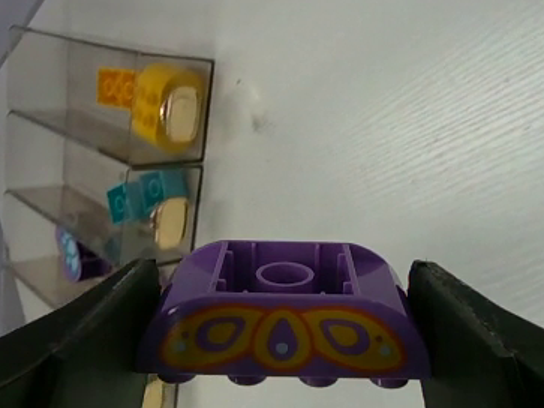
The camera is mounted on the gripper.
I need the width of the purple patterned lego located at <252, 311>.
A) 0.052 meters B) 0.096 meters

A)

